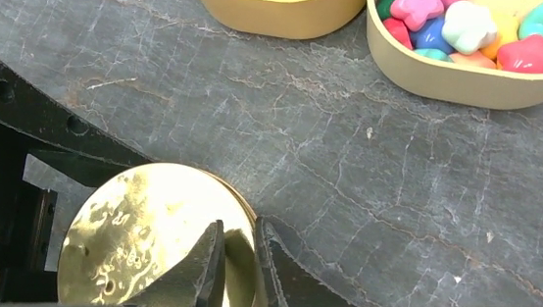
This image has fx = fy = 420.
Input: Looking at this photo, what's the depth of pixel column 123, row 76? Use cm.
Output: 25.6 centimeters
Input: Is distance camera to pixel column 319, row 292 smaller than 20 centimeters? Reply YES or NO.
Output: YES
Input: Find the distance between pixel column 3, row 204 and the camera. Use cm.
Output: 16.0 centimeters
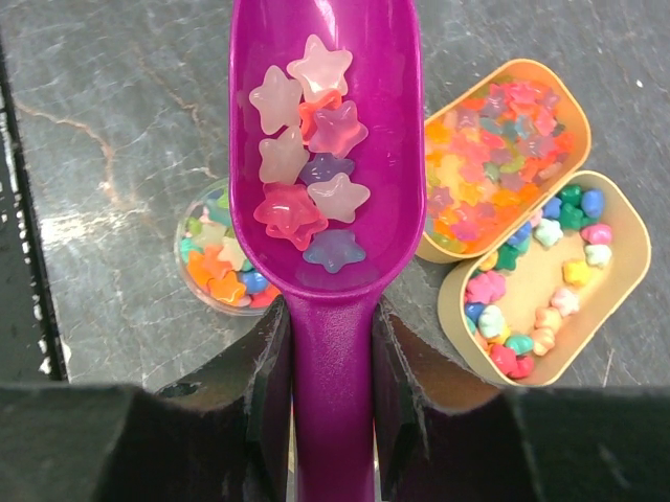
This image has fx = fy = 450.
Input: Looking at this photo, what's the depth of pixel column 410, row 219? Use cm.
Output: 13.9 centimeters
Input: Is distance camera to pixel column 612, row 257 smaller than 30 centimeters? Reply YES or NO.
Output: NO
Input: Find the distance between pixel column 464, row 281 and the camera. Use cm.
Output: 31.1 centimeters
